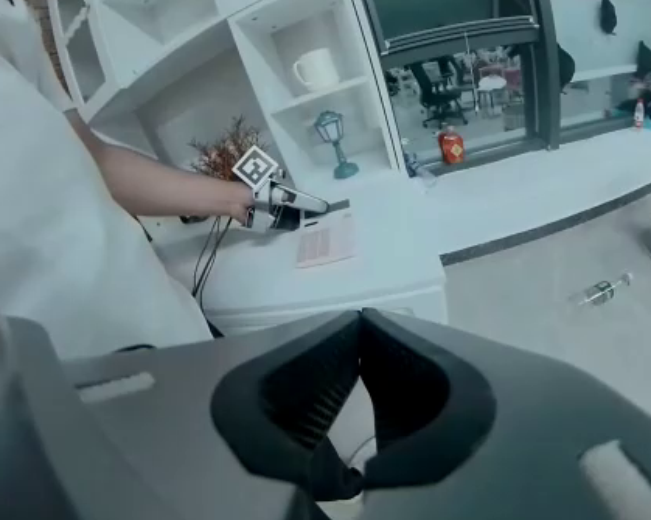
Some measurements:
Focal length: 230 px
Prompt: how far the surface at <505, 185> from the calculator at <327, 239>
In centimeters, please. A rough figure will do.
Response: Approx. 101 centimeters

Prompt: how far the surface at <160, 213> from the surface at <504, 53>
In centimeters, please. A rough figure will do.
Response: Approx. 158 centimeters

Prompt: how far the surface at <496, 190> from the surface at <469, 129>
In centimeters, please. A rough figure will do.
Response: Approx. 42 centimeters

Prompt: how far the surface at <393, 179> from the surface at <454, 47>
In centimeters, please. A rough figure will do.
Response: Approx. 85 centimeters

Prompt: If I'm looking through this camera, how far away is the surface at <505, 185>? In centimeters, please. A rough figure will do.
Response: Approx. 88 centimeters

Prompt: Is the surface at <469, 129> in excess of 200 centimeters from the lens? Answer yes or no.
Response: No

